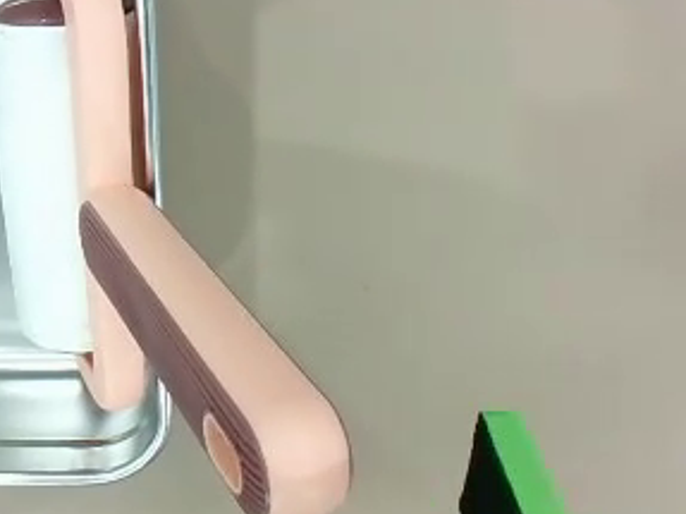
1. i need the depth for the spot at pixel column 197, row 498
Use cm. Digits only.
34.1
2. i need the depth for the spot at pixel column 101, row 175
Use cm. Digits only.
20.9
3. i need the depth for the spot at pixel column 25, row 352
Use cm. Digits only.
29.3
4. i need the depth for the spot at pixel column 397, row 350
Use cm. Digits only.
31.8
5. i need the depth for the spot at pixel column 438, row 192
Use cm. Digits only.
29.1
